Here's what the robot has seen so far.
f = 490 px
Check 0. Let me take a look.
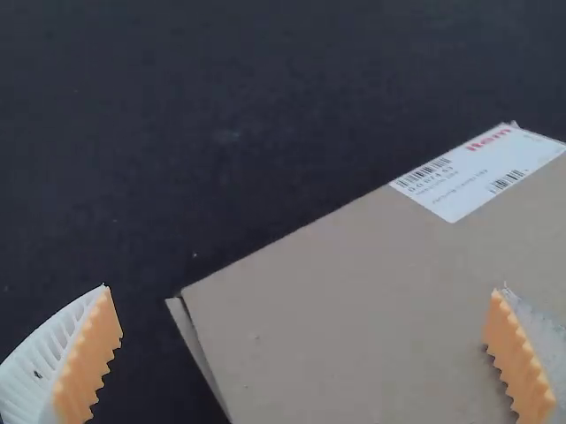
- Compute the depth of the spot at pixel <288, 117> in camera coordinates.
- 0.31m.
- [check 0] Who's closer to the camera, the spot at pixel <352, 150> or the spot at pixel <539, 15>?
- The spot at pixel <352, 150>.
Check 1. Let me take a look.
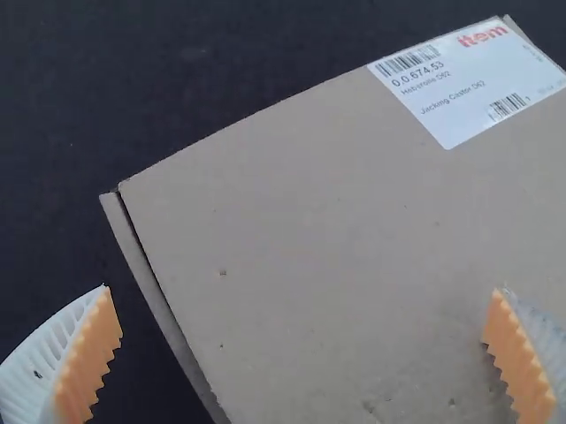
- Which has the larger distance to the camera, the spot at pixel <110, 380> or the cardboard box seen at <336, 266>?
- The spot at pixel <110, 380>.
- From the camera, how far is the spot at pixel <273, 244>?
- 0.14m.
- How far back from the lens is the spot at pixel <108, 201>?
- 0.14m.
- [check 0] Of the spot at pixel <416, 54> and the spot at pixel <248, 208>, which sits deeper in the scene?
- The spot at pixel <416, 54>.
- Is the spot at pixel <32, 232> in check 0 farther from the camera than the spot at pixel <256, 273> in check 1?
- Yes.
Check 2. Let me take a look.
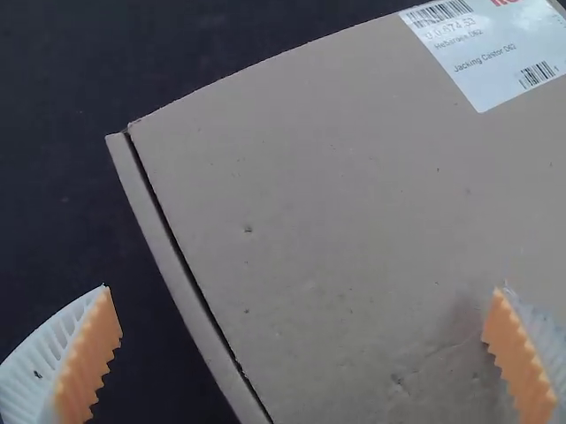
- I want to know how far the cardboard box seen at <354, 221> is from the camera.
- 0.13m.
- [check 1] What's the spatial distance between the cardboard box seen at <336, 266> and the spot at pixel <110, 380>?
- 0.14m.
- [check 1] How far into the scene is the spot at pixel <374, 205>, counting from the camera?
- 0.15m.
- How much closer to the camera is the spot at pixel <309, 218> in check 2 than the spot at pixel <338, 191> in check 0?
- 0.17m.
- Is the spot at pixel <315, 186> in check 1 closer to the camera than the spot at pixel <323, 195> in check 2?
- No.
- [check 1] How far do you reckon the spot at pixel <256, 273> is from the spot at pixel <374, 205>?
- 0.04m.
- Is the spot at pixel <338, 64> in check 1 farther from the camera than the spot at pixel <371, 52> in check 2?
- Yes.
